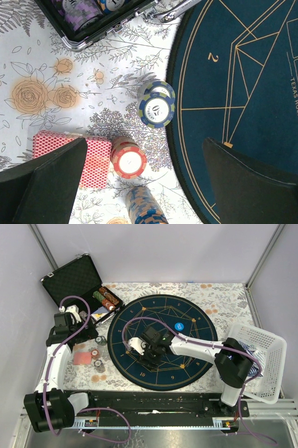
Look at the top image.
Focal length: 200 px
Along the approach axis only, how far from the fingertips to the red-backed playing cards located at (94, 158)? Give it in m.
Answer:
Around 0.037 m.
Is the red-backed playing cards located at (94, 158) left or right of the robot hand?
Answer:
Left.
